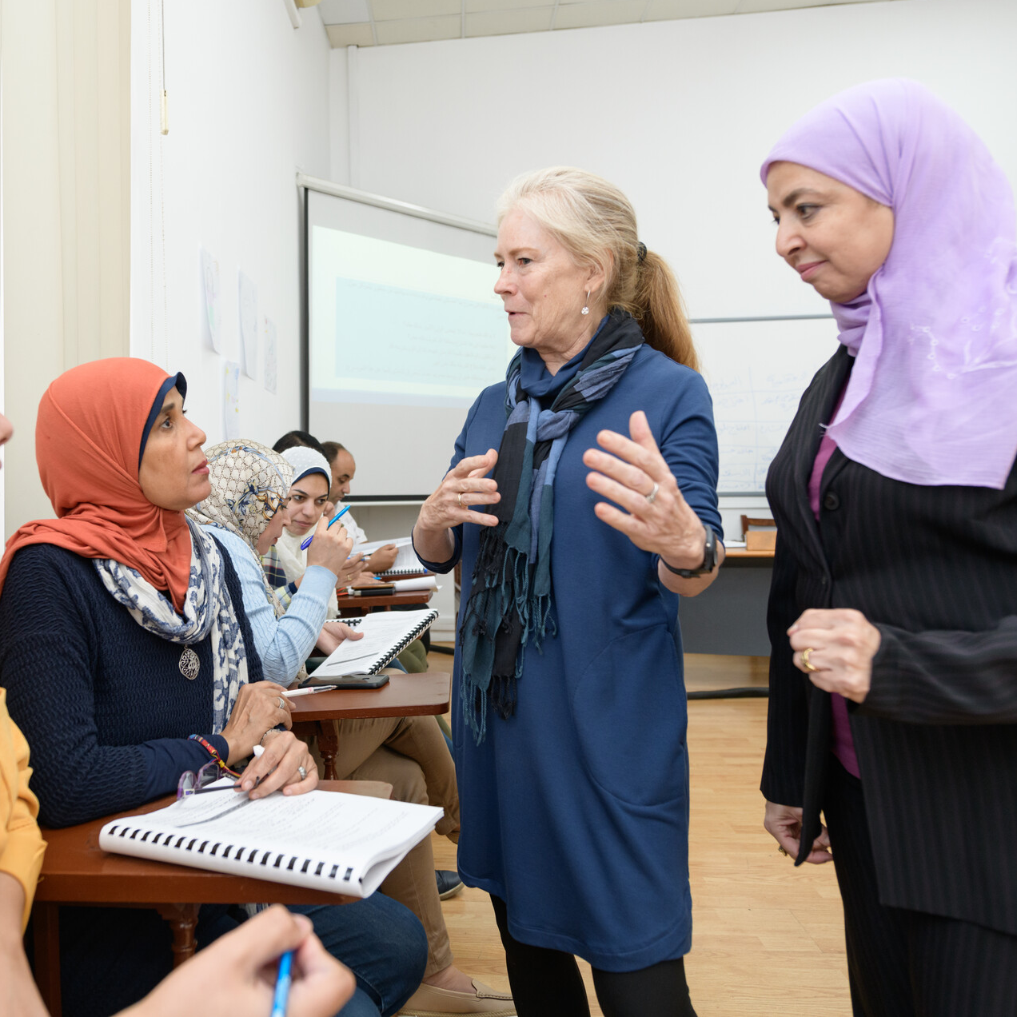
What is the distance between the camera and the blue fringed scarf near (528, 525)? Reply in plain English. The distance between the lens and the blue fringed scarf near (528, 525) is 54.4 in.
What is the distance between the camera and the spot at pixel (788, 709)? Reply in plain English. The distance between the lens and the spot at pixel (788, 709) is 50.4 in.
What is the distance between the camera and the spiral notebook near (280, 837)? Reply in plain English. The distance between the lens and the spiral notebook near (280, 837) is 42.3 in.
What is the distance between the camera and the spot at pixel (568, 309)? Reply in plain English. The distance between the lens and the spot at pixel (568, 309) is 56.7 in.
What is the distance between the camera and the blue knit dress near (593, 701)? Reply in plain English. The distance between the lens and the blue knit dress near (593, 701) is 51.0 in.
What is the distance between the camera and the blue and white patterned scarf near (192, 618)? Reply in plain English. The distance between the lens and the blue and white patterned scarf near (192, 618) is 56.1 in.
